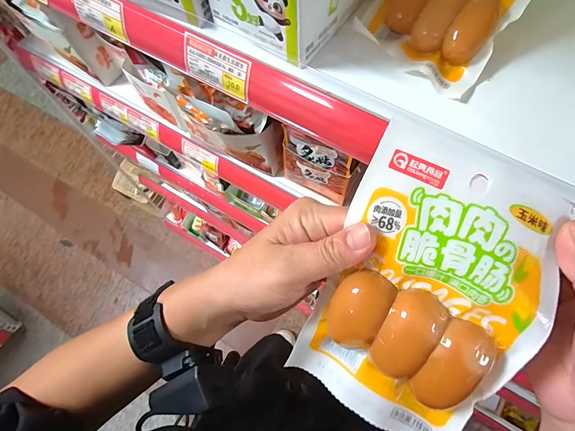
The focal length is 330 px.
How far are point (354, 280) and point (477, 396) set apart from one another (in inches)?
3.53

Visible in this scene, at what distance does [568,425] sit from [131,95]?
0.66 meters

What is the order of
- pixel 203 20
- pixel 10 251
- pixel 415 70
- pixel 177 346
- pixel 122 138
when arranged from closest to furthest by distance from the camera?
1. pixel 177 346
2. pixel 415 70
3. pixel 203 20
4. pixel 122 138
5. pixel 10 251

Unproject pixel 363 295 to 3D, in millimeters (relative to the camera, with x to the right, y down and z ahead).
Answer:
(43, 45, 184)

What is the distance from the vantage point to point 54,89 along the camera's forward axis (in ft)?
2.53

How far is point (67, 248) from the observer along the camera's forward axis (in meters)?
1.44

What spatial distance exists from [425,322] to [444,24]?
0.24 m

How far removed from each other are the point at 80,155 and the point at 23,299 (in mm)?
661

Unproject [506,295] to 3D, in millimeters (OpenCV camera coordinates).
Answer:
(111, 41, 164)

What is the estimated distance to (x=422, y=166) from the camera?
0.17m

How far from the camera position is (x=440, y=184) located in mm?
173

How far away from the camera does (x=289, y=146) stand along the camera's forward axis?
44.0cm

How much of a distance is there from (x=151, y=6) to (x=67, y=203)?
150.9 centimetres

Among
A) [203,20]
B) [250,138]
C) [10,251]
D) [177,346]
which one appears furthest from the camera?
[10,251]

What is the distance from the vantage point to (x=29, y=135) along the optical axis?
1689 millimetres

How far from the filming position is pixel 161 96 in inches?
19.80

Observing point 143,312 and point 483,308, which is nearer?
point 483,308

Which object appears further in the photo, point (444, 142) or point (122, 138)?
point (122, 138)

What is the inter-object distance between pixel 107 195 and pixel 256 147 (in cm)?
129.4

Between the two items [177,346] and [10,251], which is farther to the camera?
[10,251]

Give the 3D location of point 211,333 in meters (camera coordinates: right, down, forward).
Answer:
(-0.057, 0.090, 0.251)

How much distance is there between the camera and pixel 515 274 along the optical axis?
0.17 metres

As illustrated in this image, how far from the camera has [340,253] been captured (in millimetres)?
183
